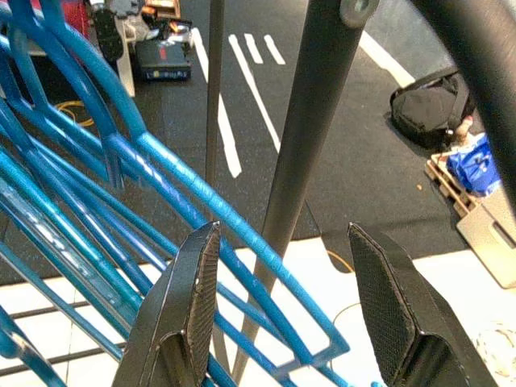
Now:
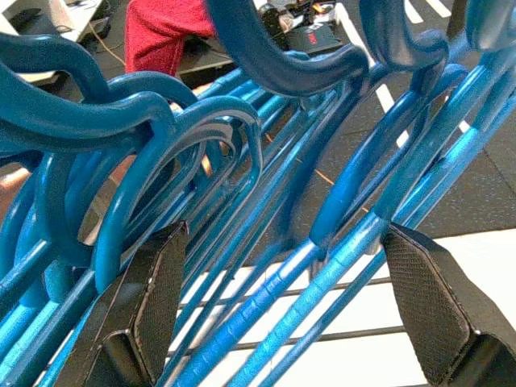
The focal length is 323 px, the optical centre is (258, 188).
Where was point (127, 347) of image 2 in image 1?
on the gripper
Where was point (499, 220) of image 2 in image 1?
[300, 233]
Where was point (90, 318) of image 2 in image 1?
on the gripper
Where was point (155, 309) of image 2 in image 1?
on the gripper
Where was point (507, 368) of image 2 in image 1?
on the gripper
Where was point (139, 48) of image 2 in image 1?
out of view
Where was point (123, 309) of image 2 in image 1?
on the gripper
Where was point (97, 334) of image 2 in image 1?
on the gripper
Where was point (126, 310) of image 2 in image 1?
on the gripper
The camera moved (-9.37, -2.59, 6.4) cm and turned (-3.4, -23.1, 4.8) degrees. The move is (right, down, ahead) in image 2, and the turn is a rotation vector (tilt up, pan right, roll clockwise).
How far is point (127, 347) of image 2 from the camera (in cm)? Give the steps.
In image 1: it moves with the camera, so can't triangulate
Depth ~ 7.0 cm
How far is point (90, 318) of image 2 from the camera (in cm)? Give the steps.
In image 1: it moves with the camera, so can't triangulate
Depth ~ 6.5 cm
